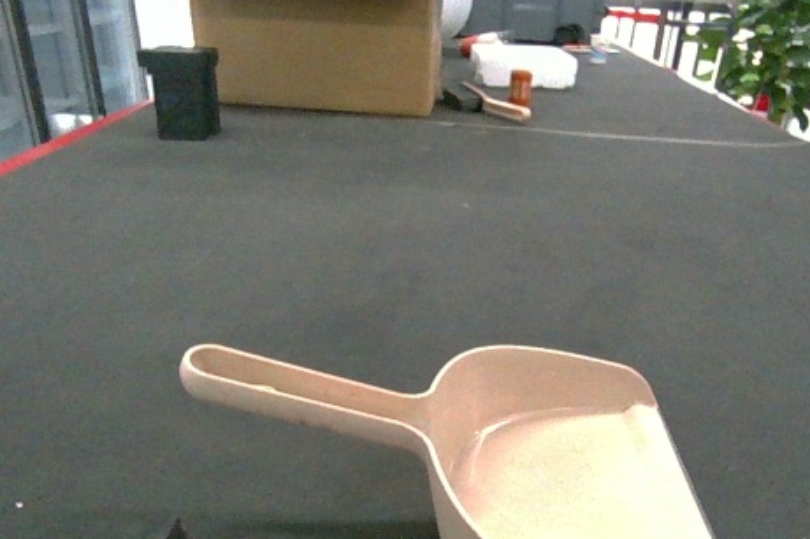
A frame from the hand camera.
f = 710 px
the rounded beige handle at (225, 376) span (cm): 12.2
the rounded beige handle at (225, 376) observed depth (cm): 36.6
